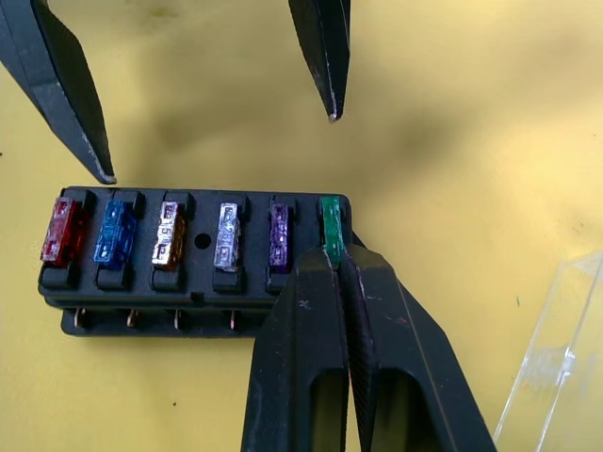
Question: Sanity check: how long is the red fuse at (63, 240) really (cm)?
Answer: 2.0 centimeters

